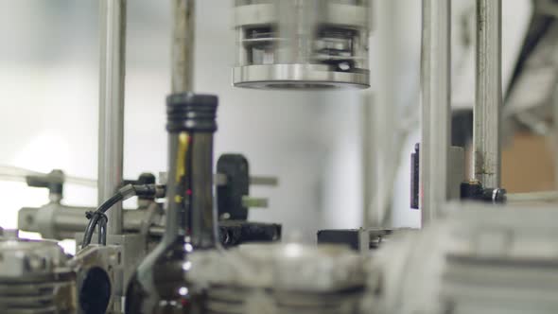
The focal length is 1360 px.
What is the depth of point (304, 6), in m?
1.088
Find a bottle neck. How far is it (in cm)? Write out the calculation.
Position in the image: (190, 190)
Opposite edges: (189, 132), (194, 248)
Span in the image = √((194 - 189)² + (248 - 132)²) = 116 px
Real span ≈ 7.1 cm
Depth = focal length · real span / span in the image = 1360 · 7.1 / 116 = 83.2 cm
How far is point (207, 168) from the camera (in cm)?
83.9
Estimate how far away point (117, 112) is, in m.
1.157
